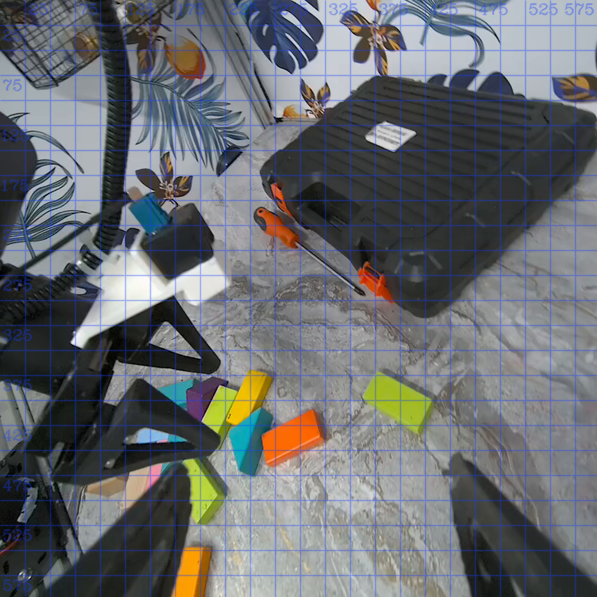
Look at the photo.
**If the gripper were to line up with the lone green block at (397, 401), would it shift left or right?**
Right

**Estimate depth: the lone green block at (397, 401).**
Roughly 0.316m

